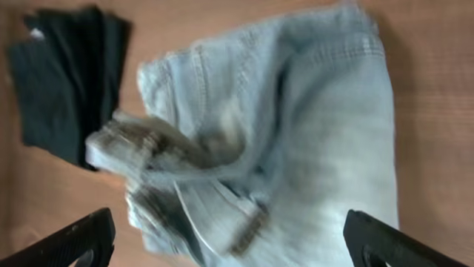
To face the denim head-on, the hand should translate 3.2 cm right and 1.4 cm up.
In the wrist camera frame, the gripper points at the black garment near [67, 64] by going up.
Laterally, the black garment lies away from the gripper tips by 25.5 cm left.
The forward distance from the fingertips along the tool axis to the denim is 13.2 cm.
